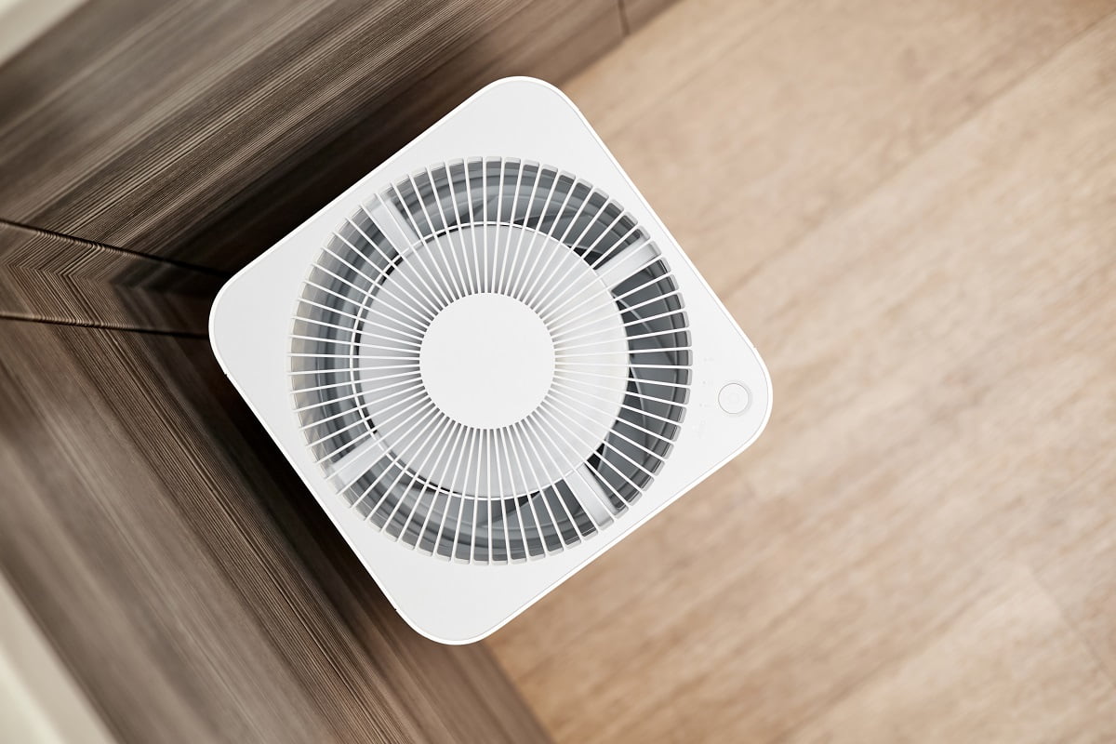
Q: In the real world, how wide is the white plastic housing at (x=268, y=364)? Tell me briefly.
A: Around 25.7 centimeters, I'd say.
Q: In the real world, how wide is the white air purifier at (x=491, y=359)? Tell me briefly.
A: Around 27.7 centimeters, I'd say.
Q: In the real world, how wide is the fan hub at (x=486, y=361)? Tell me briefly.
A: Around 7.2 centimeters, I'd say.
